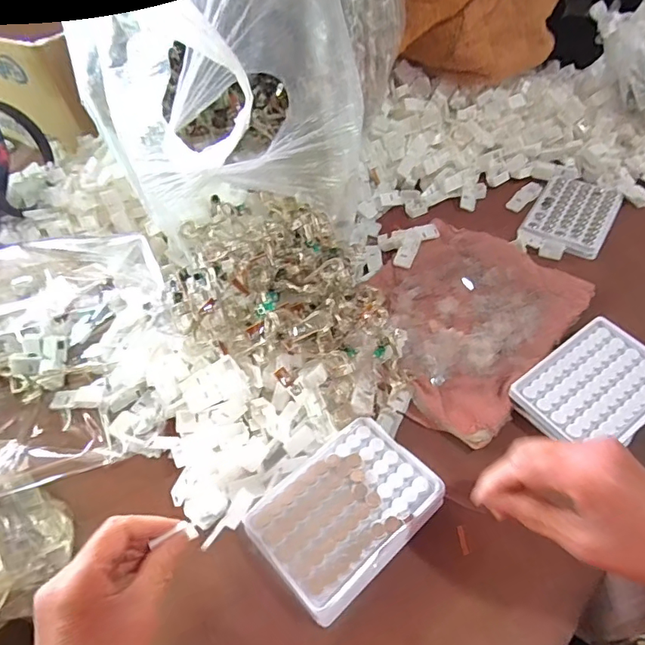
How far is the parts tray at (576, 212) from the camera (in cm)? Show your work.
Endpoints: (586, 180), (547, 258)
Physical size ≈ 10.7 cm
Size in the image = √((586 − 547)² + (258 − 180)²) = 87 px
Focal length ≈ 480 px
Distance = focal length × physical size ÷ size in the image = 480 × 10.7 ÷ 87 = 59.0 cm
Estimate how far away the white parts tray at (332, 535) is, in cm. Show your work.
Endpoints: (281, 578), (409, 451)
Physical size ≈ 14.1 cm
Size in the image = √((409 − 281)² + (578 − 451)²) = 180 px
Distance = focal length × physical size ÷ size in the image = 480 × 14.1 ÷ 180 = 37.6 cm
